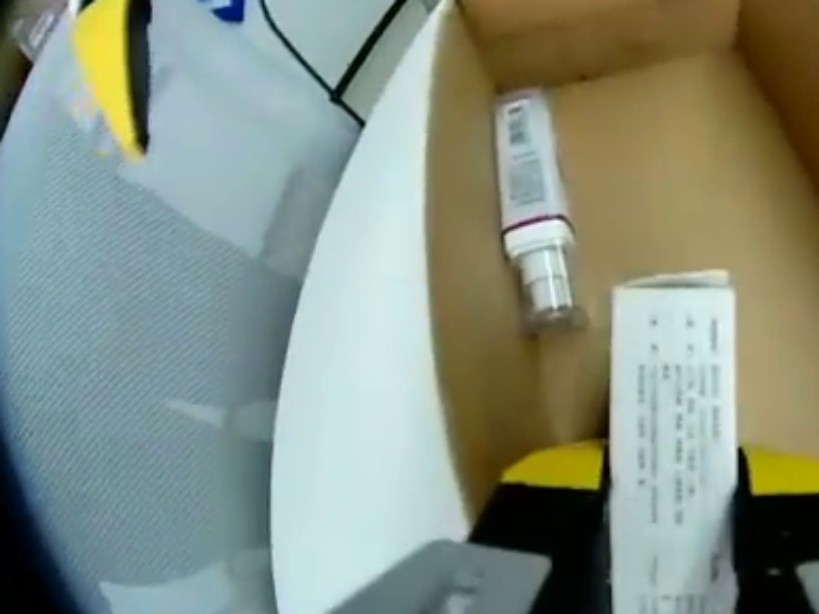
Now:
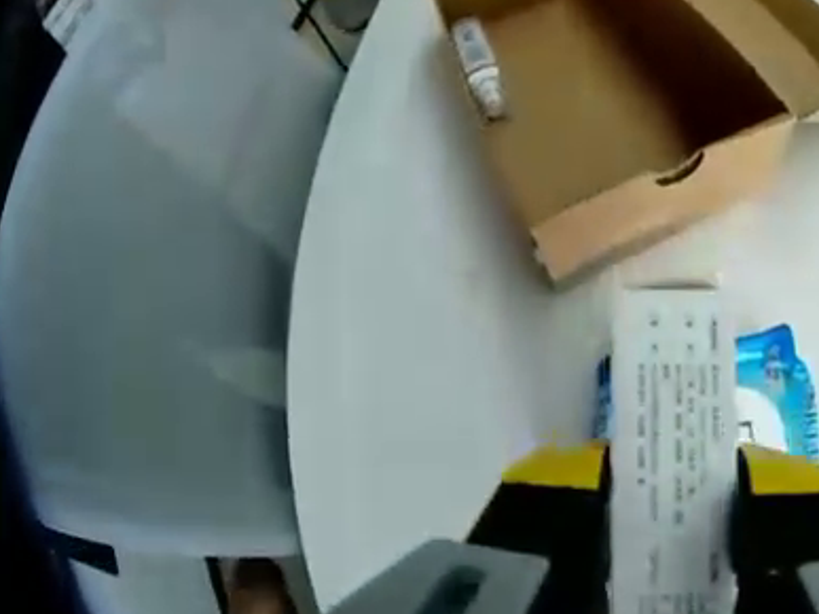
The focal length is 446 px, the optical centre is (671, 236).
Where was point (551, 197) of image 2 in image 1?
hidden
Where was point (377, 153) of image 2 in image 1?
[366, 315]
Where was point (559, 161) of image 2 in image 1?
hidden
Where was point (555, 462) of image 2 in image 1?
on the gripper
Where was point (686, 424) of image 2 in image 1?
moved
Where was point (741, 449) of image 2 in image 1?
on the gripper
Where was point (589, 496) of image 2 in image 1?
on the gripper
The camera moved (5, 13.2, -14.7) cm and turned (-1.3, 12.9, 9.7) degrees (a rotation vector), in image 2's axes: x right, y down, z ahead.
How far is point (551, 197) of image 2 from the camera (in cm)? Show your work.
Match in image 1: hidden, so can't triangulate
Estimated depth ≈ 28.9 cm
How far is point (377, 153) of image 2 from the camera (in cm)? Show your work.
Match in image 1: (366, 315)
Lens distortion: too large to triangulate
Estimated depth ≈ 29.7 cm
